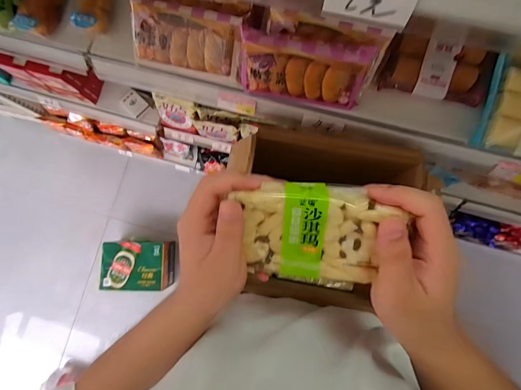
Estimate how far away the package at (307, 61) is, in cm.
49.1
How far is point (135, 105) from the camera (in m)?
0.954
